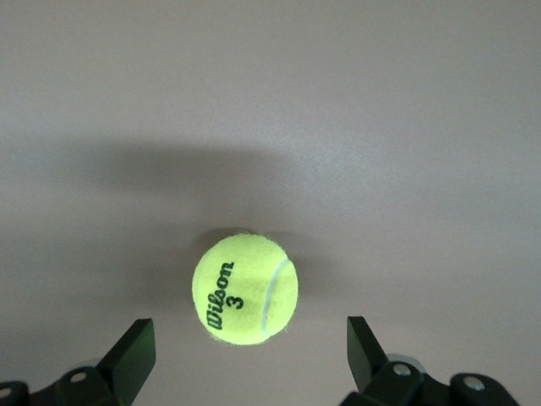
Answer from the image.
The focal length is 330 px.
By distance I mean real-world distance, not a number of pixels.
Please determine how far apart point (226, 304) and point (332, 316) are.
Approx. 10.4 cm.

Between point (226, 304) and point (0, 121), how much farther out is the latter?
Approx. 3.2 cm.

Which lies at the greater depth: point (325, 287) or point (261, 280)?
Point (325, 287).

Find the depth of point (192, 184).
Approx. 23.5 cm.

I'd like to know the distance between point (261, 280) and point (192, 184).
Approx. 8.9 cm.

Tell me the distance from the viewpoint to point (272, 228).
Approx. 24.3 cm.

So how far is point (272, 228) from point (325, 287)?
Approx. 6.2 cm.

